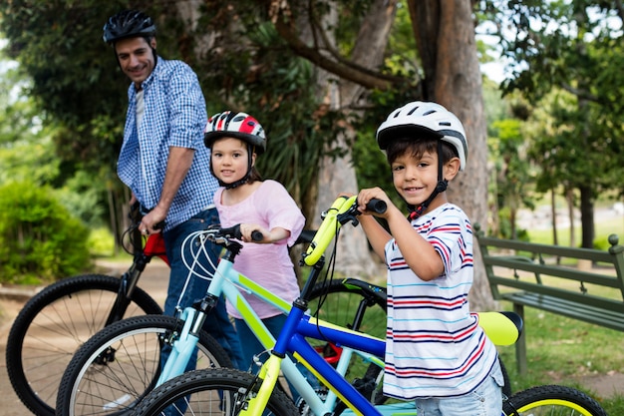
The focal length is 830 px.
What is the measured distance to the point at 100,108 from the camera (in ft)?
57.4

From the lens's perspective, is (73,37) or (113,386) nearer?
(113,386)

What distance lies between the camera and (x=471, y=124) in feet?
29.2

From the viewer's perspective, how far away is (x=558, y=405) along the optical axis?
3.10 metres

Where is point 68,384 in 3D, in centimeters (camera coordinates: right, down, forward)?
(-106, 76, 361)

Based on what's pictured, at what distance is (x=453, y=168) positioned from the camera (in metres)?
2.77

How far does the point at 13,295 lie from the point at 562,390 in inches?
331

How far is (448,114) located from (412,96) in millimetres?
6133

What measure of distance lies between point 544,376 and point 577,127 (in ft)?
66.2

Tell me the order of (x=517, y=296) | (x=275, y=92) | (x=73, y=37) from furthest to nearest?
(x=73, y=37), (x=275, y=92), (x=517, y=296)

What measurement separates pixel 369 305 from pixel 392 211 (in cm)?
145

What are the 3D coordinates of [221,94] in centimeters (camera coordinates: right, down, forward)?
(-103, -130, 953)

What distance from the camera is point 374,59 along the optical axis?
1432 cm

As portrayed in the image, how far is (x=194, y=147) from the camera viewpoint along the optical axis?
433cm

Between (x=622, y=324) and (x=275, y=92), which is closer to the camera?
(x=622, y=324)

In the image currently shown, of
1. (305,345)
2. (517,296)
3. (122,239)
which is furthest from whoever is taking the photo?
(517,296)

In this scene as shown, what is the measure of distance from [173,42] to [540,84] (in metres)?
4.33

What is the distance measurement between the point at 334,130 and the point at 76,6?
493cm

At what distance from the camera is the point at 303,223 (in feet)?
11.8

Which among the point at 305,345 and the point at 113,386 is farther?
the point at 113,386

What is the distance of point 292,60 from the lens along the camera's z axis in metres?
9.60

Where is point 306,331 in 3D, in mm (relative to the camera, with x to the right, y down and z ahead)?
(-19, 434, 2924)

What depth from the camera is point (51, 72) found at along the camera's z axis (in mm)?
17281
